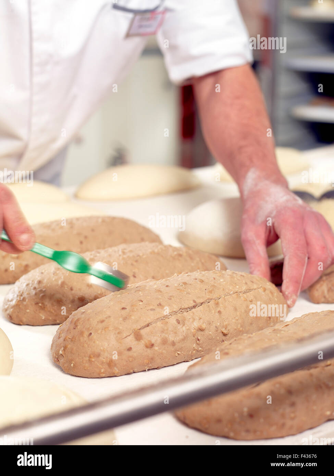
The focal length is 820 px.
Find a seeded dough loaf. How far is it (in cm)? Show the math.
Position in the image: (161, 322)
Endpoints: (53, 352), (277, 291)
Apparent size = √((277 - 53)² + (352 - 291)²) = 232 px
Physical size ≈ 25.3 cm
Depth = focal length · physical size / apparent size = 820 · 25.3 / 232 = 89.4 cm
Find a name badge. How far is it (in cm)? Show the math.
Position in the image: (146, 24)
Endpoints: (126, 34), (165, 12)
Apparent size = √((165 - 126)² + (34 - 12)²) = 45 px
Physical size ≈ 6.8 cm
Depth = focal length · physical size / apparent size = 820 · 6.8 / 45 = 123.9 cm
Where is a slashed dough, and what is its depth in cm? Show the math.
Position in the image: (136, 182)
Endpoints: (78, 188), (195, 176)
Apparent size = √((195 - 78)² + (188 - 176)²) = 118 px
Physical size ≈ 20.0 cm
Depth = focal length · physical size / apparent size = 820 · 20.0 / 118 = 139.0 cm
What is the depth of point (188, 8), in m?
1.26
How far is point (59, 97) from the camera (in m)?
1.23
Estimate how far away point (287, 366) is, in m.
0.73
